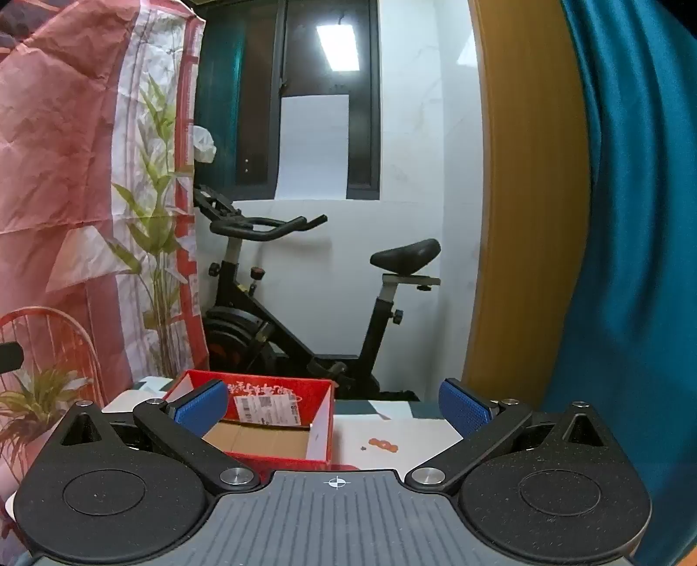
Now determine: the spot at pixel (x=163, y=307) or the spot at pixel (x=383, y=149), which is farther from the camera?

spot at pixel (x=383, y=149)

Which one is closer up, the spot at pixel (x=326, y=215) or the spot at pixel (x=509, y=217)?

spot at pixel (x=509, y=217)

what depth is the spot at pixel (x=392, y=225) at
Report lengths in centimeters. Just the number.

133

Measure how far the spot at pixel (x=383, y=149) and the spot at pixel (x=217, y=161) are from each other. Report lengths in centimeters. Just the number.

85

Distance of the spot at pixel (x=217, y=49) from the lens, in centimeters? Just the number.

136

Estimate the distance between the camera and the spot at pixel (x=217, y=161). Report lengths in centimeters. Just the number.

150

